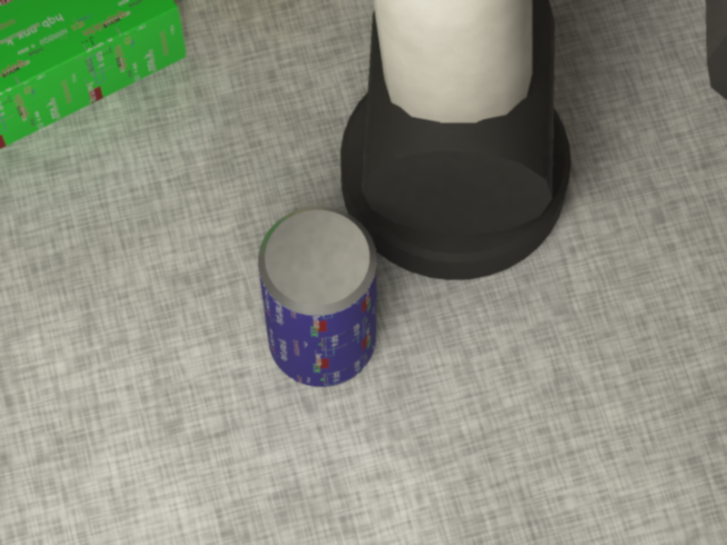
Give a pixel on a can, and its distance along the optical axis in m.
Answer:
[319,295], 1.037 m

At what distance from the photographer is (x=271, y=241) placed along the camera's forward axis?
105.1 cm

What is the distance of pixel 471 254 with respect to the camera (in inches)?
45.02

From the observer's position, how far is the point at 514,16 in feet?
3.20

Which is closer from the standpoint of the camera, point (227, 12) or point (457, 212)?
point (457, 212)

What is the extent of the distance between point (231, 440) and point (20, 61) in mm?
268

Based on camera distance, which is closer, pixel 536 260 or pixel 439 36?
pixel 439 36

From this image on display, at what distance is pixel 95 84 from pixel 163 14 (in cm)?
6.7

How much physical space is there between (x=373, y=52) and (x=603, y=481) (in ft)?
0.94

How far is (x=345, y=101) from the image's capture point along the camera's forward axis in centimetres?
122.5

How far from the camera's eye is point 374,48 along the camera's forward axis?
43.79 inches

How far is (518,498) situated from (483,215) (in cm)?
16.8

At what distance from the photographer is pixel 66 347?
1.16m

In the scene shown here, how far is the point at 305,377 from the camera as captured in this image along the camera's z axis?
1.13 metres

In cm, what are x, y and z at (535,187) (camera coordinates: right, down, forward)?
(9.8, -4.8, 107.5)

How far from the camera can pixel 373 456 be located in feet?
3.70

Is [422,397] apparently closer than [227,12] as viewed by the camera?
Yes

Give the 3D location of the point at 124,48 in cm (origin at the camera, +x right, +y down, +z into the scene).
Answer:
(-15.0, -14.1, 119.0)
